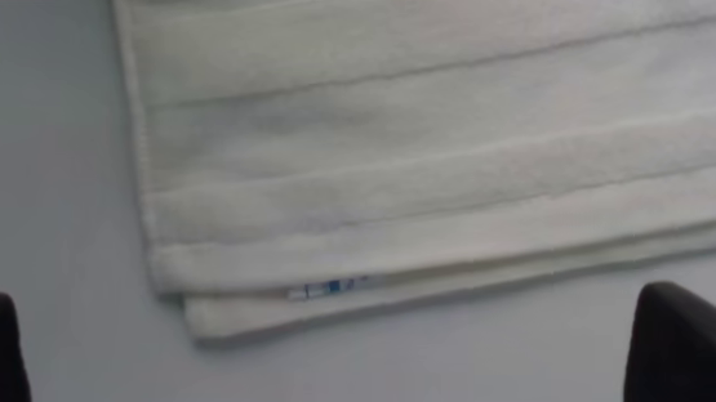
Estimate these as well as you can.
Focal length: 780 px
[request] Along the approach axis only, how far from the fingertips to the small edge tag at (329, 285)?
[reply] about 0.120 m
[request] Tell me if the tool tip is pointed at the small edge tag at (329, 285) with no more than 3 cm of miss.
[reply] nope
